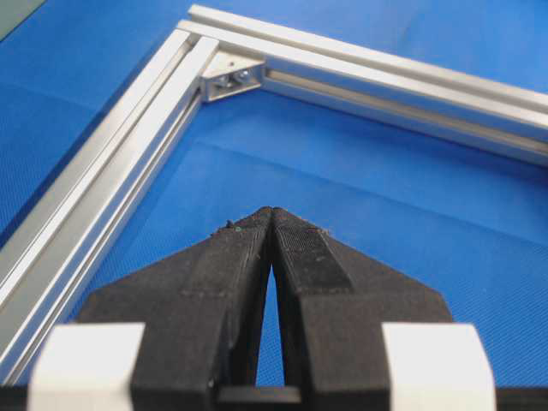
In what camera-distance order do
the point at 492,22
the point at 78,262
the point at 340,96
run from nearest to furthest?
the point at 78,262
the point at 340,96
the point at 492,22

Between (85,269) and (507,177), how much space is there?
233 mm

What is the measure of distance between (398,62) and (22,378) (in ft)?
0.857

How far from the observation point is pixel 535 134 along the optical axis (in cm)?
30.8

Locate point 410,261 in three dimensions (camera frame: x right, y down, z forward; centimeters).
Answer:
(7.2, 2.9, 26.8)

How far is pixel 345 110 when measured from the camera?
0.331 m

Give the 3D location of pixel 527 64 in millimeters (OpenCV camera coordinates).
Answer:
(186, -97, 382)

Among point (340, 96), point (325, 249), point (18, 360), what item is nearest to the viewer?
point (325, 249)

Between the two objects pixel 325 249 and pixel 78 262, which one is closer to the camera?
pixel 325 249

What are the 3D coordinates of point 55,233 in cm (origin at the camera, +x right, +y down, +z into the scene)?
(-8.7, 1.3, 22.8)

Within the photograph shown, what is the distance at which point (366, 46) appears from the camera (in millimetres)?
380

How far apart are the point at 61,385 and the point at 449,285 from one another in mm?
229

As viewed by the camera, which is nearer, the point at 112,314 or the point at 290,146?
the point at 112,314

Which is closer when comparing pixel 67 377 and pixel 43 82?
pixel 67 377

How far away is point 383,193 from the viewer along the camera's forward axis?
0.967ft

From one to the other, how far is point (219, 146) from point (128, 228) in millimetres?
73

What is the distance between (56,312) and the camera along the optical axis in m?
0.222

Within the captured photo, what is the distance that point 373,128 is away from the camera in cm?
32.7

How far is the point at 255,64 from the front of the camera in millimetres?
325

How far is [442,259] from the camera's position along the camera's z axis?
0.270 meters

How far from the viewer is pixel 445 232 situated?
282mm

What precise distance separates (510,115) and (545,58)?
0.117 metres

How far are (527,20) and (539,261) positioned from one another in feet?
0.770
